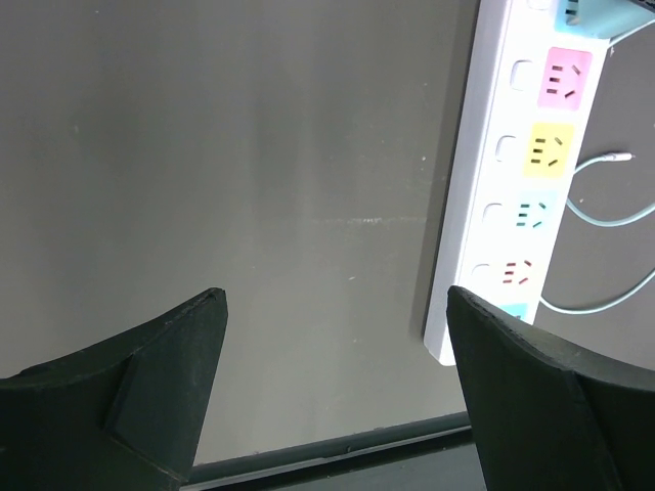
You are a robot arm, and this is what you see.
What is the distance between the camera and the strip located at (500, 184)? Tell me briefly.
Maybe 252 mm.
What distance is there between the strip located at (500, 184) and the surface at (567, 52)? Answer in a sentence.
It's about 83 mm.
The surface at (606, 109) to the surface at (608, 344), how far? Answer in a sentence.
The distance is about 233 mm.
